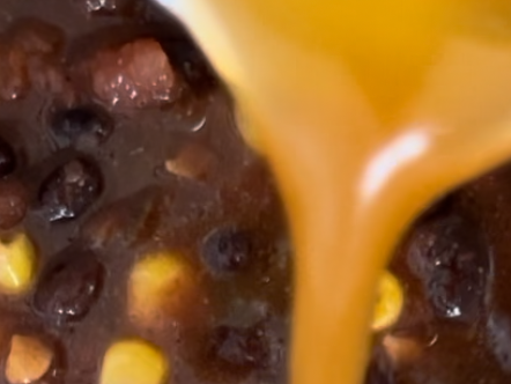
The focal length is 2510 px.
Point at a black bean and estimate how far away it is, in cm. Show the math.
Position in the image: (452, 264)
Endpoints: (439, 215), (466, 319)
Size in the image = √((466 − 439)² + (319 − 215)²) = 107 px
Physical size ≈ 1.1 cm
Depth = focal length × physical size ÷ size in the image = 2510 × 1.1 ÷ 107 = 25.8 cm
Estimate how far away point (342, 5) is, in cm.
22.4
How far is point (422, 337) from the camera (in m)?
0.266
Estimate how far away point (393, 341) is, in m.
0.265
